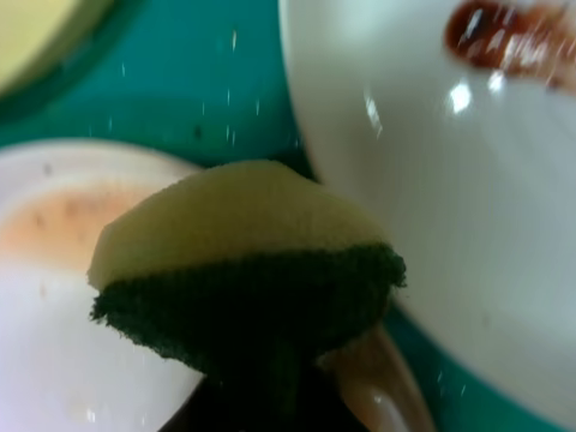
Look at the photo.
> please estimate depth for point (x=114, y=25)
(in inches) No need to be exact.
4
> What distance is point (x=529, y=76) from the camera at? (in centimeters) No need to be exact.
9
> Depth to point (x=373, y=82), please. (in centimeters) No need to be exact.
9
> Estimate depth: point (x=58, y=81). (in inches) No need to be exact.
4
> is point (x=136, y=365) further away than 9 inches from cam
Nope
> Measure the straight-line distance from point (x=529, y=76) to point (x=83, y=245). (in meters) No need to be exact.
0.12
